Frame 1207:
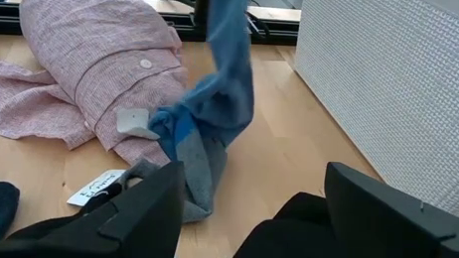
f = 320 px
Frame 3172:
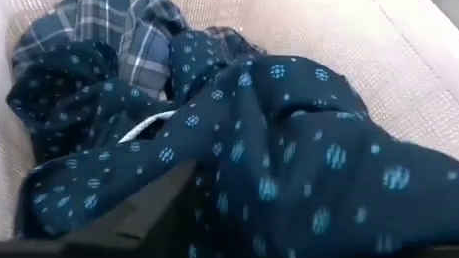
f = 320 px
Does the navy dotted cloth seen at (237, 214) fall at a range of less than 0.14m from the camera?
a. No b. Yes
b. Yes
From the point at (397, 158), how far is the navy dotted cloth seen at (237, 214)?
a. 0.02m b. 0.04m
b. 0.04m
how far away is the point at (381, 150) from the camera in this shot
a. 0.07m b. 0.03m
a. 0.07m
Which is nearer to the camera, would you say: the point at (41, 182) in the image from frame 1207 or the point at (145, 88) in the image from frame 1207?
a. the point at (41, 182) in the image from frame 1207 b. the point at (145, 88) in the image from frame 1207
a. the point at (41, 182) in the image from frame 1207
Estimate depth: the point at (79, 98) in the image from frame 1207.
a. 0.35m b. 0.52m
a. 0.35m
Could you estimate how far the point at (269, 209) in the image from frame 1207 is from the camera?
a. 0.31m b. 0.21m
a. 0.31m
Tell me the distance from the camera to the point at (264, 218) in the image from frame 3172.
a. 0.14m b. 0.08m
b. 0.08m
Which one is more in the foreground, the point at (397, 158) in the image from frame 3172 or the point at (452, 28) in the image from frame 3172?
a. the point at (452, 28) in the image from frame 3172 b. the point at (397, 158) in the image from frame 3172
b. the point at (397, 158) in the image from frame 3172
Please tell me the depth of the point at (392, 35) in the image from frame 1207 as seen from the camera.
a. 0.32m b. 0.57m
a. 0.32m
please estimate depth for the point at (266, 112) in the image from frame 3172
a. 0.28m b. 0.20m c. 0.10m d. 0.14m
c. 0.10m
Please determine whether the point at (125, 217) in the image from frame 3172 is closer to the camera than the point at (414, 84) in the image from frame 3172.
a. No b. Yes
b. Yes
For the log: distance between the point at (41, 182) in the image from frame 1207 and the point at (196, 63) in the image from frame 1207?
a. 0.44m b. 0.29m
b. 0.29m
